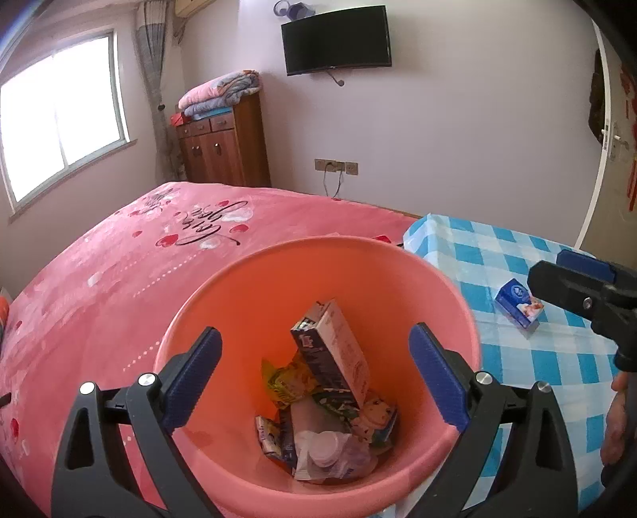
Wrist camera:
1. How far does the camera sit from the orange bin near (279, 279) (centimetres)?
23.7 cm
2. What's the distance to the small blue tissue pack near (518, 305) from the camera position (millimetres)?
250 mm
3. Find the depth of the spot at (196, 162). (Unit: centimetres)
201.7 cm
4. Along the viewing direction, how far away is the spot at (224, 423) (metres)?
0.184 m
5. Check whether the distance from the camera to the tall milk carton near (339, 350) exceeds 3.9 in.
yes
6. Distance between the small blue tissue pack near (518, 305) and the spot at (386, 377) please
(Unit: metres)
0.215 m
